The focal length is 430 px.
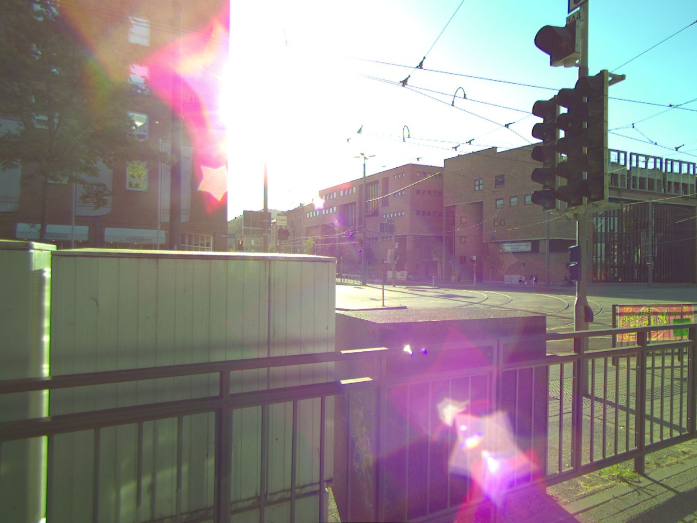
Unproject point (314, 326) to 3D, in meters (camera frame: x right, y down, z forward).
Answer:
(-0.90, 1.67, 11.60)

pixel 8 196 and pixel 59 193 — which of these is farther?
pixel 59 193

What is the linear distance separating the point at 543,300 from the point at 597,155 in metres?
18.0

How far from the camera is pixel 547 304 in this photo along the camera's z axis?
60.6 ft

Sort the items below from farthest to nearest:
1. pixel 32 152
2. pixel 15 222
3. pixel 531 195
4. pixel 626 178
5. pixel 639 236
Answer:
pixel 626 178, pixel 639 236, pixel 15 222, pixel 32 152, pixel 531 195

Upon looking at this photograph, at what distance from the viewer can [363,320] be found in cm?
1288

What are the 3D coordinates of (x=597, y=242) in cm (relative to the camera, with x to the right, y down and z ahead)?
(3776, -278, 6329)

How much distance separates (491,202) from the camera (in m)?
68.5

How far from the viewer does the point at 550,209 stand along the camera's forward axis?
5199mm

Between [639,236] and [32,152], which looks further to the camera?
[639,236]

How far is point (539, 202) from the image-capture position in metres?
5.29

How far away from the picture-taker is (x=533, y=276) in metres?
55.6

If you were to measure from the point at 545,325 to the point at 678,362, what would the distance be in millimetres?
4986

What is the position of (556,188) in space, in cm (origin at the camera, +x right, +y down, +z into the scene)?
(243, -82, 491)

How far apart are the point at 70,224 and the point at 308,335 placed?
20560 mm

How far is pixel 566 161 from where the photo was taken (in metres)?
4.81

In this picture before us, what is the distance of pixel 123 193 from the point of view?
25632 mm

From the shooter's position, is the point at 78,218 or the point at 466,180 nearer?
the point at 78,218

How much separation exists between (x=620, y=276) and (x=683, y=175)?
77.7ft

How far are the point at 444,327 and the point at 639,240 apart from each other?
195 ft

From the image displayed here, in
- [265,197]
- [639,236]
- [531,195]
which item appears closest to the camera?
[531,195]

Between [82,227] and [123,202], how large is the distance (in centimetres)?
246

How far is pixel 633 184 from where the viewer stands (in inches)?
2624
